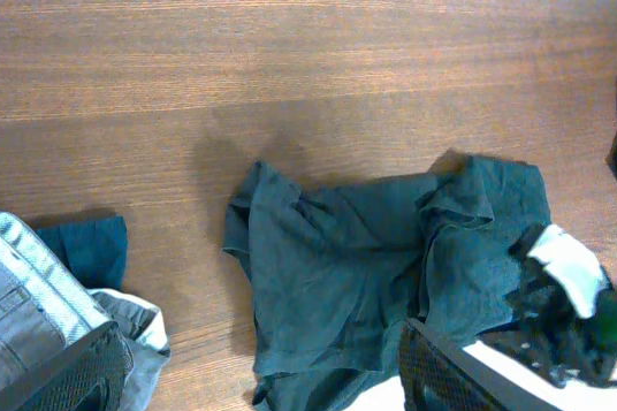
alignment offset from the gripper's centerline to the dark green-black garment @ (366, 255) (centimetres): 12 to the right and 17 down
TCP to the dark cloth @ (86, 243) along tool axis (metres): 0.24
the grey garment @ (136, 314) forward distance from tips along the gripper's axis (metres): 0.21
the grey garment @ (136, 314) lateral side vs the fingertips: left
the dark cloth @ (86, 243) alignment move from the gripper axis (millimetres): 172 to the left and 119 down
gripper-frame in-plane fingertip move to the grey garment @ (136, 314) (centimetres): 12 to the left and 18 down
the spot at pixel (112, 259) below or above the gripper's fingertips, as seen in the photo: above
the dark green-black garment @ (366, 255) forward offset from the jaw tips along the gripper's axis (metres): 0.30
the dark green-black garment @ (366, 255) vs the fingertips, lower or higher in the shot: higher
